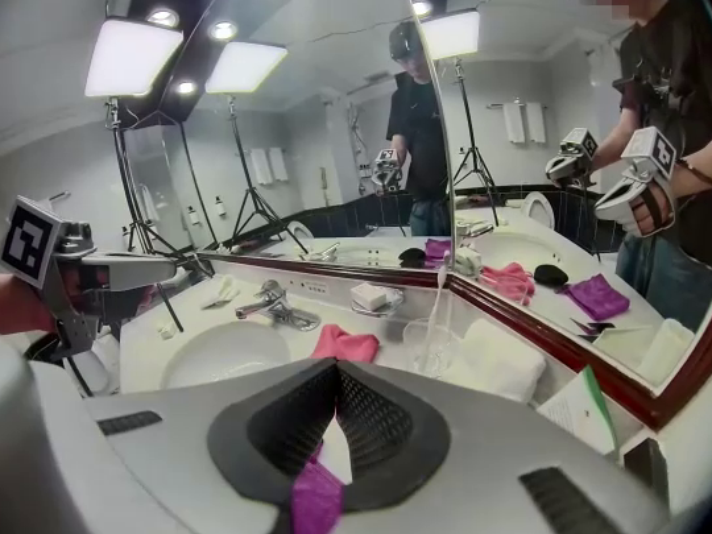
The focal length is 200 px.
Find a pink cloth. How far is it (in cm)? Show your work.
Location: (346, 342)
Edge pixels: (318, 340), (379, 346)
Span in pixels = sqrt((379 - 318)^2 + (346 - 340)^2) = 61 px
Real span ≈ 12.8 cm
Distance = focal length * real span / span in pixels = 200 * 12.8 / 61 = 42.0 cm
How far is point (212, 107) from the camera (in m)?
1.350
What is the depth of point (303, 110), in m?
1.839
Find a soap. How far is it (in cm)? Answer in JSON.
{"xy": [372, 294], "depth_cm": 39.2}
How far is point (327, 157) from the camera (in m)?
1.962
